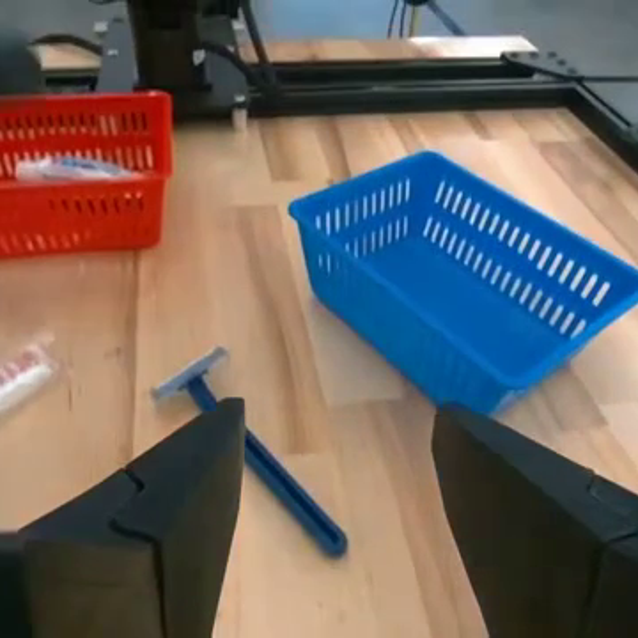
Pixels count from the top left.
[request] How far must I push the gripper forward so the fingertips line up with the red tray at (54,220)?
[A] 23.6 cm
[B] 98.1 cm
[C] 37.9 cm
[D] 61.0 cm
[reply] A
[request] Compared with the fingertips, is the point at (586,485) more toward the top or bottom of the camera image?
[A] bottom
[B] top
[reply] A
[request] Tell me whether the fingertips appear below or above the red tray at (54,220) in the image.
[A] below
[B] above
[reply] A
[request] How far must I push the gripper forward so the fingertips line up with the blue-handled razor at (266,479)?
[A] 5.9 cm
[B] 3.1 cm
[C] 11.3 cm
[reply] C
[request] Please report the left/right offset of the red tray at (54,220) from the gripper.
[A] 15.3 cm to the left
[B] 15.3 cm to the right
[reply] A
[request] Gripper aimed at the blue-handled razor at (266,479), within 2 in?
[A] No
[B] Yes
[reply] A
